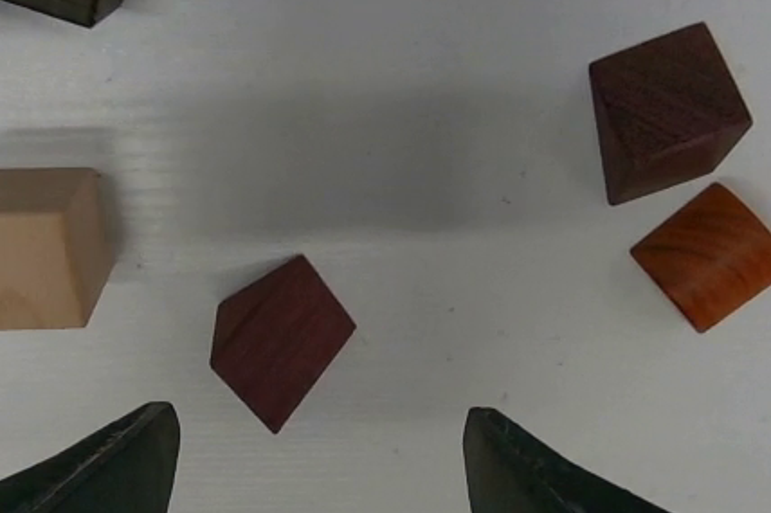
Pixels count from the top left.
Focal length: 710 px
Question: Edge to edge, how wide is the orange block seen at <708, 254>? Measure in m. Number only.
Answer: 0.030

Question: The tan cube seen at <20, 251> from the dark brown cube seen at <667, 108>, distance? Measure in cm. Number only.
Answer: 15.3

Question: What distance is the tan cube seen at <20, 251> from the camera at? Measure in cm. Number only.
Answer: 15.5

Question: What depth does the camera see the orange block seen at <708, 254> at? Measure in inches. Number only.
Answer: 7.5

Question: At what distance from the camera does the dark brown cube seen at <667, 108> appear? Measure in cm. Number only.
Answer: 16.7

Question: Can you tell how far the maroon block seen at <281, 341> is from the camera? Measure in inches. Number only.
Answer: 7.4

